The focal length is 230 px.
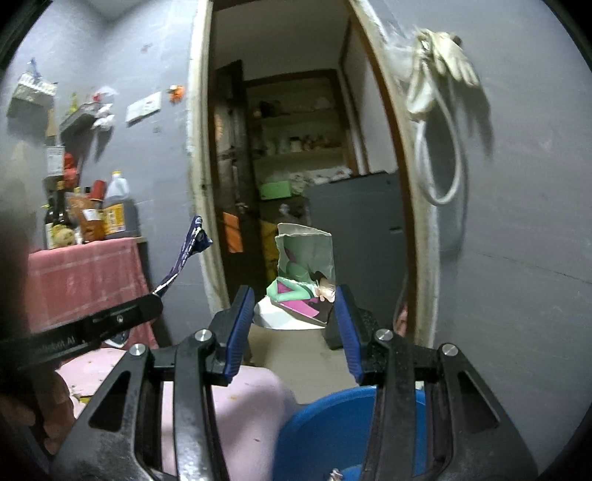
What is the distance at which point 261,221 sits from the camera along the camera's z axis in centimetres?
162.8

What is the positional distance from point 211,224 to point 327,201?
1.729 feet

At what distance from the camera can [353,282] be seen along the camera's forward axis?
1.03 metres

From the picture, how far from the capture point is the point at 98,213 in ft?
2.04

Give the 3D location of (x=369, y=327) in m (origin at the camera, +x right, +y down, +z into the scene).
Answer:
(0.030, 0.036, 0.079)

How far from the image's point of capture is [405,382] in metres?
0.05

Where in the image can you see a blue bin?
[333,433]

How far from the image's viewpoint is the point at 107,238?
1.985 feet

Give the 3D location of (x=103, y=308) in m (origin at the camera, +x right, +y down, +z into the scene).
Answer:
(-0.498, 0.193, 0.421)

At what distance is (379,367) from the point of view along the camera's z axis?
62 mm

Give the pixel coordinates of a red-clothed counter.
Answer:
[85, 281]

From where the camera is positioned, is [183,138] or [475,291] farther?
[183,138]

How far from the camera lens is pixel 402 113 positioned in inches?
24.19

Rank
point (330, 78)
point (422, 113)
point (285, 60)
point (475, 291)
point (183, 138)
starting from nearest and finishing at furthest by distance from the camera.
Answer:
1. point (422, 113)
2. point (475, 291)
3. point (183, 138)
4. point (285, 60)
5. point (330, 78)

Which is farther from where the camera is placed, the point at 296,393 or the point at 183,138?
the point at 296,393

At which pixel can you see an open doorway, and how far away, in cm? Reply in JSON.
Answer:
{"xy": [296, 166], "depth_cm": 191.9}

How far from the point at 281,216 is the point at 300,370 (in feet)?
3.58

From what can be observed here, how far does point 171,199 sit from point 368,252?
85.5cm

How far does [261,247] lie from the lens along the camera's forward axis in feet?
4.98

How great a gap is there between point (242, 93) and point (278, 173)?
75.3 cm
